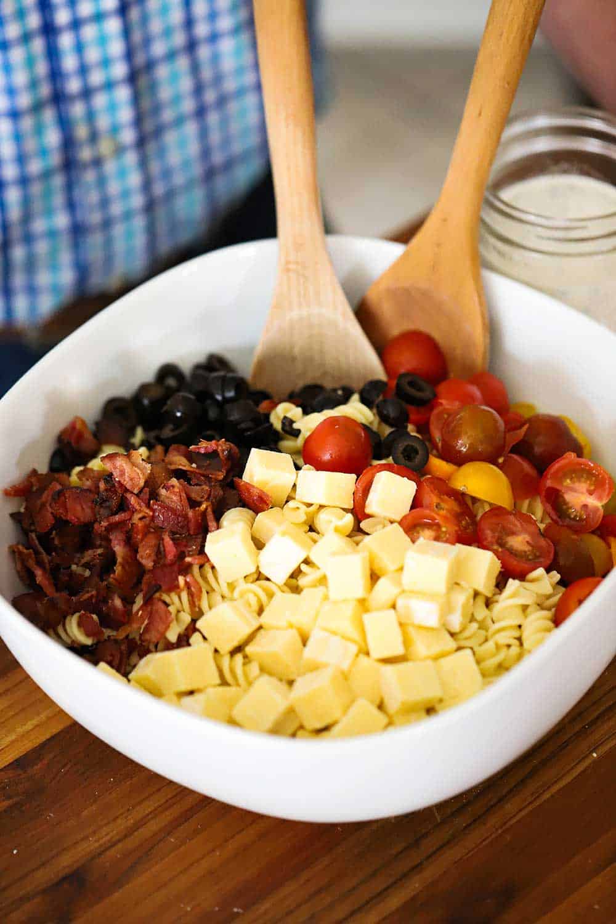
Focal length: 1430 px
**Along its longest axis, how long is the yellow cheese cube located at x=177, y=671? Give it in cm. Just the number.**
2.3

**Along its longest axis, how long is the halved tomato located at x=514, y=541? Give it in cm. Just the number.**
2.4

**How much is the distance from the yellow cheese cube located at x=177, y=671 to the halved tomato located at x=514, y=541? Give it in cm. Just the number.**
10.8

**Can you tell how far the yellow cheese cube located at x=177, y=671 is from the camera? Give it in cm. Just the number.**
38.5

